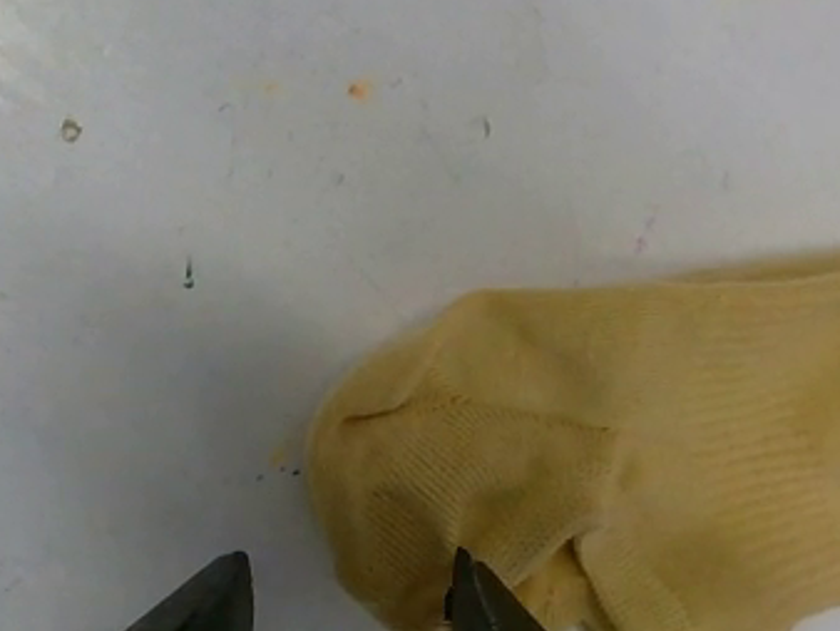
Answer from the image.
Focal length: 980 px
left/right shift for the mustard yellow sock (millimetres): right by 63
camera-to-mustard yellow sock distance (millimetres): 177
